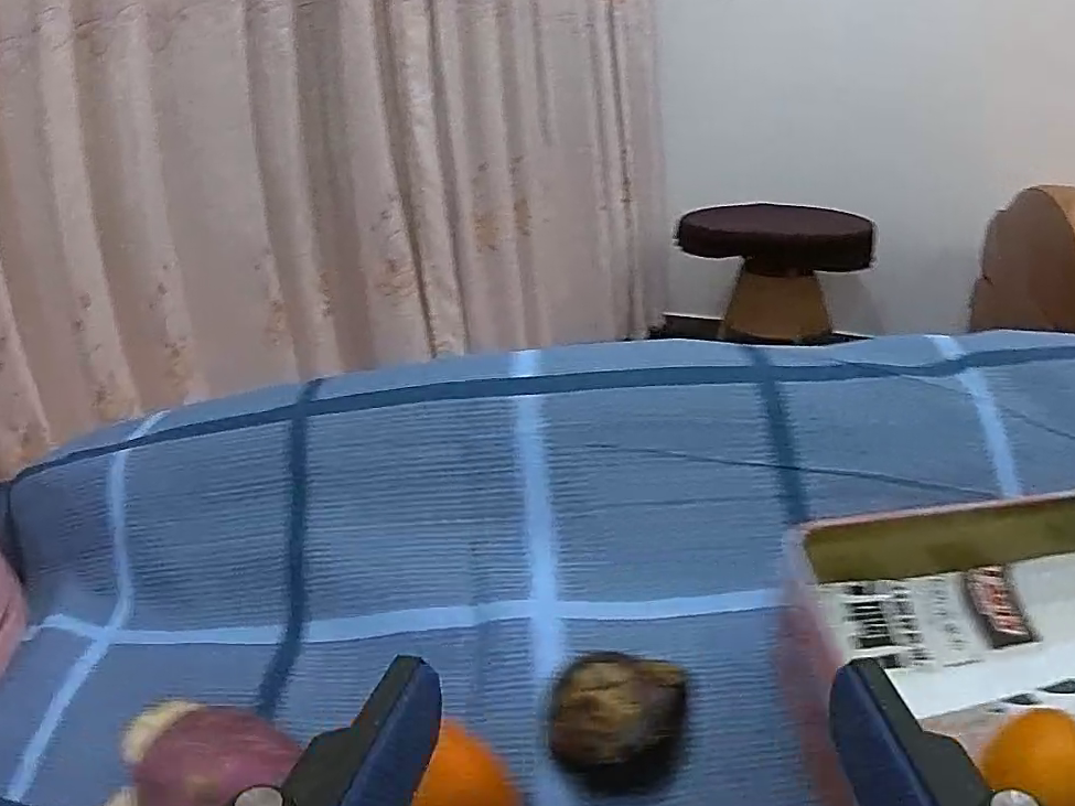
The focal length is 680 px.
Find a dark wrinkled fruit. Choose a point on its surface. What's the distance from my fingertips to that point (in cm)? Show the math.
Where the fingertips would meet: pixel (628, 668), depth ≈ 13.1 cm
Dark wrinkled fruit: pixel (617, 720), depth ≈ 17.7 cm
Ahead = object depth − fingertip depth = 17.7 − 13.1 = 4.6 cm
Right of the fingertips ≈ -0.3 cm
Down from the fingertips ≈ 2.7 cm
Straight-line distance = √(ahead² + right² + down²) = √(4.6² + (-0.3)² + 2.7²) = 5.3 cm
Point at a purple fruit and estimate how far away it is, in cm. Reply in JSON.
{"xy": [217, 769], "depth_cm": 11.6}
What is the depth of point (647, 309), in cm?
247.3
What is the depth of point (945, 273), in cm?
221.9
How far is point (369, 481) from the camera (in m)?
0.270
